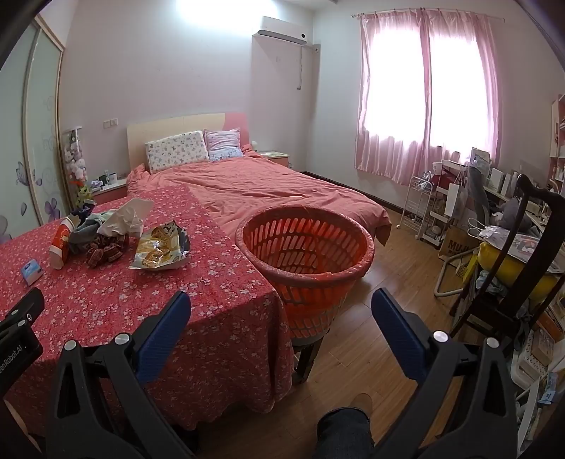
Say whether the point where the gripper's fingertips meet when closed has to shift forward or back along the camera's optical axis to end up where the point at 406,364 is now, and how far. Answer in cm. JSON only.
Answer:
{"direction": "back", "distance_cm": 6.3}

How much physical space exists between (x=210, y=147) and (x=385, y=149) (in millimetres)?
1970

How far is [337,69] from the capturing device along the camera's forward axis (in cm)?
234.7

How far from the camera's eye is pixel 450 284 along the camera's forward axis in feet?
3.963

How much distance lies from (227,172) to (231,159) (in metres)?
0.478

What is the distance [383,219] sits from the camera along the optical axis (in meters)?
1.227

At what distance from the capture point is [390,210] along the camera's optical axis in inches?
93.45

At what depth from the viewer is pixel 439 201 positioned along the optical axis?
1616 mm

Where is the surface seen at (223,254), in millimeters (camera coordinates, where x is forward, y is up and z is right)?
(332, -38, -93)

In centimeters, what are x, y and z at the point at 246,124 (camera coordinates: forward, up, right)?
(244.9, 130.4, -44.9)

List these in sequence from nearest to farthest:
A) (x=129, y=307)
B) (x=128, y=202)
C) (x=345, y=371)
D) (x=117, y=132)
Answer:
(x=129, y=307)
(x=128, y=202)
(x=345, y=371)
(x=117, y=132)

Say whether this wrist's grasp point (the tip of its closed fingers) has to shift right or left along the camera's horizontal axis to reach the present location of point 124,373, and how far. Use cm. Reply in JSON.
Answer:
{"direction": "left", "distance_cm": 5.2}

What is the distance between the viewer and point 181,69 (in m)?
1.734

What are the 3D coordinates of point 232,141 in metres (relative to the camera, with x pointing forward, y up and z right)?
(2.312, 1.016, -0.578)

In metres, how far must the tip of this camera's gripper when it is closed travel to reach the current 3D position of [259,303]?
0.145

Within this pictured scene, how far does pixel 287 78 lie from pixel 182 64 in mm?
1470

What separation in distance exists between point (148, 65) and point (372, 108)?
2.605 metres

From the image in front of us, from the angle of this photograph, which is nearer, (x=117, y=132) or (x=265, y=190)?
(x=265, y=190)

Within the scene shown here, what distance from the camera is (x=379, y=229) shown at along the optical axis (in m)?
1.307

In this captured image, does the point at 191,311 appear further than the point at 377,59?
No

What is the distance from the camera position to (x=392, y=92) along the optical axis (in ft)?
6.084

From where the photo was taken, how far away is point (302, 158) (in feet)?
10.755

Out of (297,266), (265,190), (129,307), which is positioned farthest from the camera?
(265,190)

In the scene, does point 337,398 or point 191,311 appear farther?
point 337,398

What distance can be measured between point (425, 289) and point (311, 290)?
4.280ft

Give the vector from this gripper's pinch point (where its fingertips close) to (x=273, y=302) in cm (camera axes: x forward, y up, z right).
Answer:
(14.6, -5.9, -1.3)

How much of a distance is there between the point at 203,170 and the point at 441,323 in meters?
2.154
